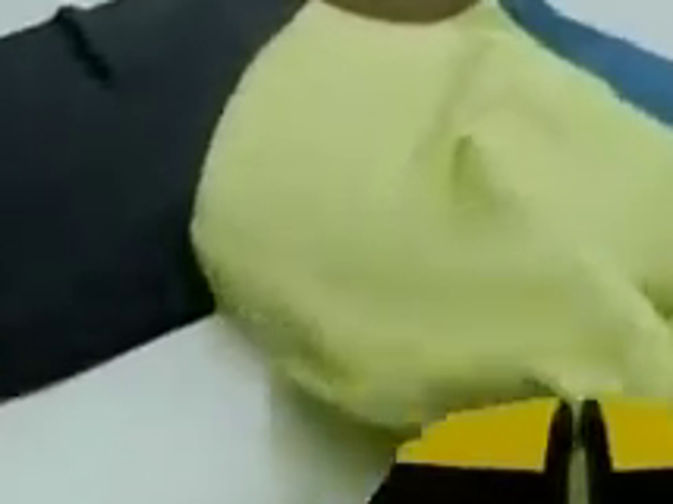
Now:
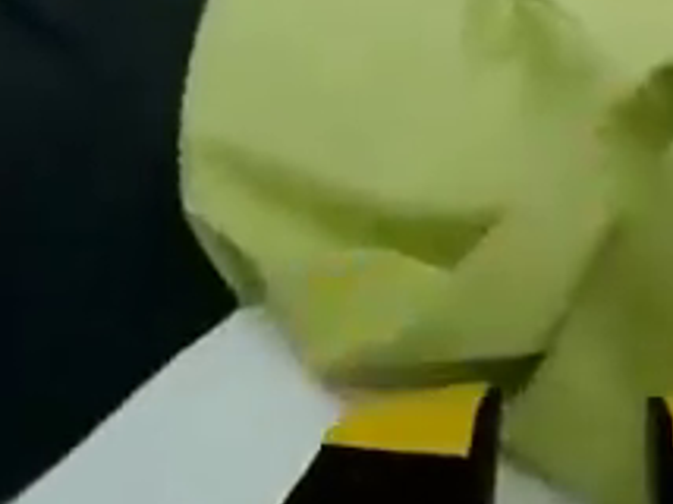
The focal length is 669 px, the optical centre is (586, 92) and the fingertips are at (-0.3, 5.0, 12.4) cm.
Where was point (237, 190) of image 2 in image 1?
[231, 242]
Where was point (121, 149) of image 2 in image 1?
[150, 188]
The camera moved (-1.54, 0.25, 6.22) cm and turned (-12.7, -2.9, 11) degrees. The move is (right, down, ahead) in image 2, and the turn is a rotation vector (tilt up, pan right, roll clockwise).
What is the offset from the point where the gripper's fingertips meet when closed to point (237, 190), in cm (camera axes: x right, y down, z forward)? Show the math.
Same point in image 1: (231, 242)
Lens distortion: too large to triangulate
Estimated depth ≈ 14.1 cm
Right of the camera ≈ -8.2 cm
Down from the camera ≈ 2.3 cm
From the fingertips = (right, down, depth) − fingertips = (-8.2, 2.3, 14.1) − (-0.3, 5.0, 12.4) = (-7.9, -2.7, 1.7) cm
Between the fingers? no
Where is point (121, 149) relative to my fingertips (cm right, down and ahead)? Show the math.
Same point in image 1: (150, 188)
Lens distortion: large, but it mostly cancels out here
With the camera's turn undone = (150, 188) rotated by (12.7, 2.9, -11) degrees = (215, 114)
Disparity in x = 215 − 121 = 94 px
Pixels from centre = 215 − 586 = -371 px
Depth = (focal length × move right − pixels from centre × move ahead) / disparity = (669 × (-1.54) − (-371) × 6.22) / 94 = (-1030.26 − (-2307.62)) / 94 = 1277.36 / 94 = 13.6 cm
Right of the camera ≈ -11.5 cm
Down from the camera ≈ 1.4 cm
From the fingertips = (right, down, depth) − fingertips = (-11.5, 1.4, 13.6) − (-0.3, 5.0, 12.4) = (-11.2, -3.6, 1.2) cm
Between the fingers? no
